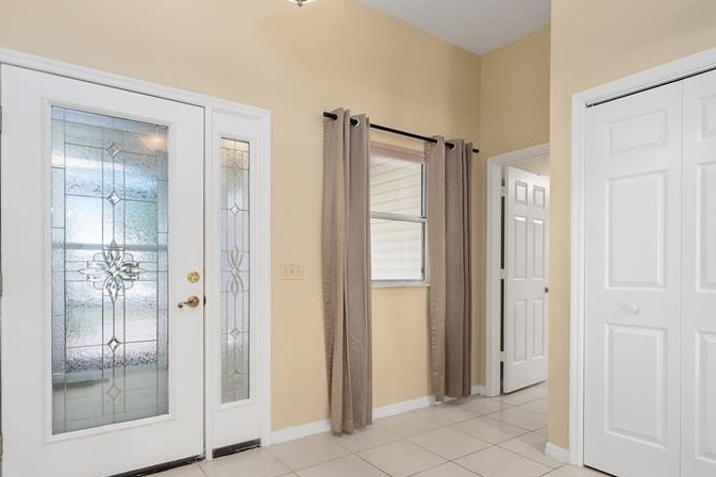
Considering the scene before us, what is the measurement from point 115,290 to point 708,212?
291 cm

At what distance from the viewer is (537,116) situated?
363 centimetres

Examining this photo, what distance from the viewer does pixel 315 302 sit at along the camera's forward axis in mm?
2987

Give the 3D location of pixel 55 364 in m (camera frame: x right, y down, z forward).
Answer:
(-1.49, 0.63, 2.12)

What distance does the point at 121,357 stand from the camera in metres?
2.29

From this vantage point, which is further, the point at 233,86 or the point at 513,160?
the point at 513,160

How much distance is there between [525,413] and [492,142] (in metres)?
2.28

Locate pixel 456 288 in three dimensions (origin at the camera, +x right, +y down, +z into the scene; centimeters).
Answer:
(81, 43, 365)

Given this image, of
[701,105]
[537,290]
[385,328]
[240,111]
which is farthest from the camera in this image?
[537,290]

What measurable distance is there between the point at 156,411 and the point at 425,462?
1536mm

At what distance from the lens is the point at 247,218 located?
9.11 ft

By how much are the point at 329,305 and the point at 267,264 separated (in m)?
0.52

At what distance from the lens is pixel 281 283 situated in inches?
112

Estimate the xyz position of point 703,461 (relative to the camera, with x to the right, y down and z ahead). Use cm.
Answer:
(159, 104, 199)

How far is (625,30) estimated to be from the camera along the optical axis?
246 cm

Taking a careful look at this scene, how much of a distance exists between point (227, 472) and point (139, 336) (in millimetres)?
880

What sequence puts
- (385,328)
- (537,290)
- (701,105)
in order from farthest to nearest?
(537,290), (385,328), (701,105)

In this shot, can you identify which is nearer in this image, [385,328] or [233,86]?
[233,86]

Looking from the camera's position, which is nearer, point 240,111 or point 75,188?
point 75,188

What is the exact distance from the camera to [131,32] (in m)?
2.43

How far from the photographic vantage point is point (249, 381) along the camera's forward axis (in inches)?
106

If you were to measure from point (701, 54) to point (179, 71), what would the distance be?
2635 mm

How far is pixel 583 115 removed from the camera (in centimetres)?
258
